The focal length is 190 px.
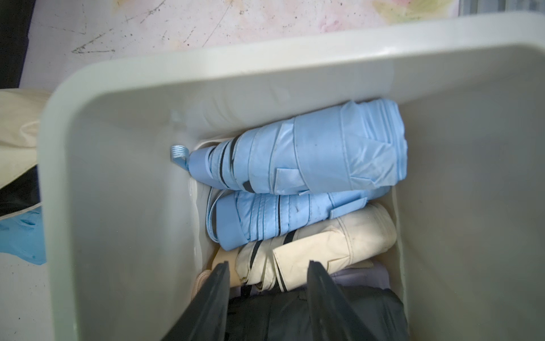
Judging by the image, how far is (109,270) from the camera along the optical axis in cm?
8.8

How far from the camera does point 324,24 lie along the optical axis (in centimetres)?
21.6

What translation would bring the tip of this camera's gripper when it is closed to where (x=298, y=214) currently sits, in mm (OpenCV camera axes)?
(24, -14, 59)

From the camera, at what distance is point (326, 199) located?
15.3 centimetres

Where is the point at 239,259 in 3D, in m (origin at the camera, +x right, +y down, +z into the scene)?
(-0.024, 0.075, 0.163)

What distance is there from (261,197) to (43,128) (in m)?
0.13

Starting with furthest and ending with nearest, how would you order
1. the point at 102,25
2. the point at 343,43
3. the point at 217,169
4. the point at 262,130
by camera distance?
the point at 102,25
the point at 217,169
the point at 262,130
the point at 343,43

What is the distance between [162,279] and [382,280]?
179 mm

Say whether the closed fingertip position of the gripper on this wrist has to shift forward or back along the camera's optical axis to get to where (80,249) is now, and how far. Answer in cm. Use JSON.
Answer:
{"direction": "back", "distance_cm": 1.8}

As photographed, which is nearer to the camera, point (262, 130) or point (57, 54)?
point (262, 130)

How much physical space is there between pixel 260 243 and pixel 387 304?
0.10 m

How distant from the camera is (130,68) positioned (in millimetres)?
72

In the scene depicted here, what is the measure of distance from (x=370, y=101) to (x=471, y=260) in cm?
10.9

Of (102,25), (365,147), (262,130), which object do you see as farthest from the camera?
(102,25)

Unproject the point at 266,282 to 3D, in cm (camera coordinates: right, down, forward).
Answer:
(-0.2, 9.0, 15.7)

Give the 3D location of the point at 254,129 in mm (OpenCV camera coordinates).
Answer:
(-10, -26, 142)

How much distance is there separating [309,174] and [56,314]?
0.419ft

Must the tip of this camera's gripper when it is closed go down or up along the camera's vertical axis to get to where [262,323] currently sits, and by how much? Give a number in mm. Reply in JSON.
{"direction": "down", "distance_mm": 56}

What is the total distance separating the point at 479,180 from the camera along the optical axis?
0.11m

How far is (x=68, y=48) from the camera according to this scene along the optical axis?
22.2 cm

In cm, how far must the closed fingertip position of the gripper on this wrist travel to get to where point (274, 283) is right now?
7.2

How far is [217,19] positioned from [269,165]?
0.627 feet

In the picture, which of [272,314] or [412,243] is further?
[412,243]

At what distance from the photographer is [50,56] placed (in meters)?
0.22

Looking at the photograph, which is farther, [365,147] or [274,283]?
[274,283]

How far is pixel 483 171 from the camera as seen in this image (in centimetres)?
10.4

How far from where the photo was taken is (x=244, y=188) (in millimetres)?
155
